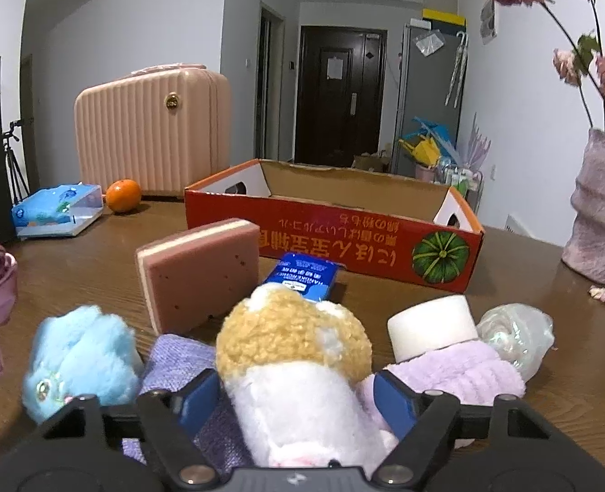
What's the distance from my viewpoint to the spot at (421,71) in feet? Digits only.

8.3

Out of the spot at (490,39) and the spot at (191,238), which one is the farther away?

spot at (490,39)

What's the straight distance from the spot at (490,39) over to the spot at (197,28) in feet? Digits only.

7.3

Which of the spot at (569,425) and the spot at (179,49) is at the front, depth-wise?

spot at (569,425)

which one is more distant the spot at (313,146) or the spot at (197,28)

spot at (313,146)

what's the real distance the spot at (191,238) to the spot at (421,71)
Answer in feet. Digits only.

9.7

